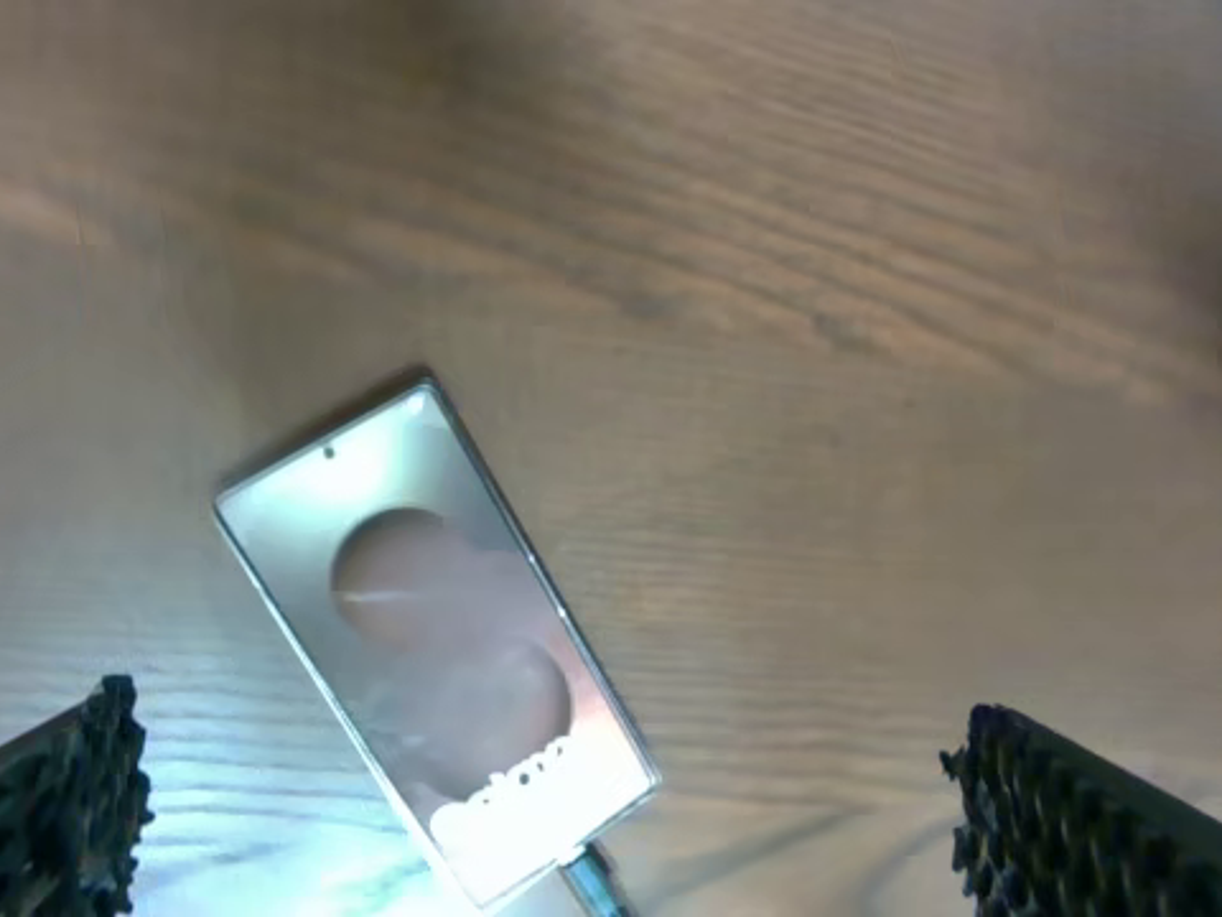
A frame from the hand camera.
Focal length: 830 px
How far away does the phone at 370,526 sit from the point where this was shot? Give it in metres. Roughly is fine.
About 0.26 m
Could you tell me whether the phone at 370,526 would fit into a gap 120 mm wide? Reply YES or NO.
YES
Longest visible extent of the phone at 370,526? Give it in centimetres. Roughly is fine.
About 17 cm
